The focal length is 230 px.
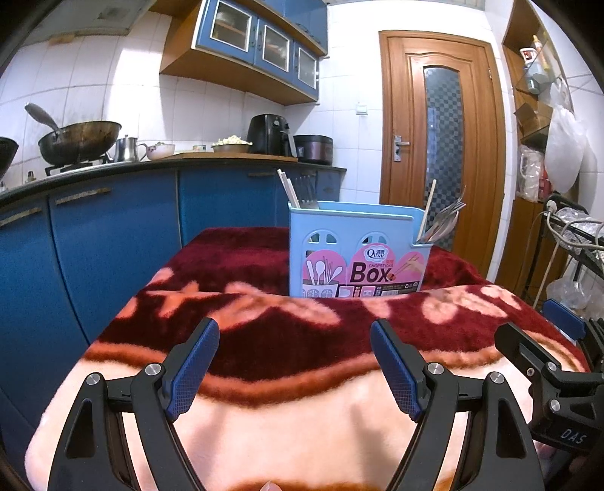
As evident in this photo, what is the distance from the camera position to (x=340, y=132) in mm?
1475

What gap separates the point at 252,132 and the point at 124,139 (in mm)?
713

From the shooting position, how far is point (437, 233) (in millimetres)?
261

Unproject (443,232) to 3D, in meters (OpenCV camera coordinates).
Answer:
(0.186, -0.034, 0.253)

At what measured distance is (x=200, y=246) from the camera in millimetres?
436

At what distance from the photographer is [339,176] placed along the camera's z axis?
1551 mm

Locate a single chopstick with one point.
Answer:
[427,209]

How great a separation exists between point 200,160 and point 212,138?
720 mm

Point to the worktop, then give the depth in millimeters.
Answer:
[287, 416], 128 millimeters

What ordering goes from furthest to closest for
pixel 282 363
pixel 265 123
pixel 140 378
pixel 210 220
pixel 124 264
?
pixel 265 123
pixel 210 220
pixel 124 264
pixel 282 363
pixel 140 378

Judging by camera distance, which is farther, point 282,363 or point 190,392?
point 282,363

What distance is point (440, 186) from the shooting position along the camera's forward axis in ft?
4.10

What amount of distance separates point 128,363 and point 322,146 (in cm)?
150.2

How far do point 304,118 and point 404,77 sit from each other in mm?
833

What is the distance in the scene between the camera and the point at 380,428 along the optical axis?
11.4cm

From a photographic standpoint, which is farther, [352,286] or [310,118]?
[310,118]

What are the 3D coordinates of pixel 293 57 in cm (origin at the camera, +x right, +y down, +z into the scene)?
(-2.1, -128.2, 107.6)

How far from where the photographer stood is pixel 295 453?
0.10 metres

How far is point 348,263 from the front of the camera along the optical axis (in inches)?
10.41
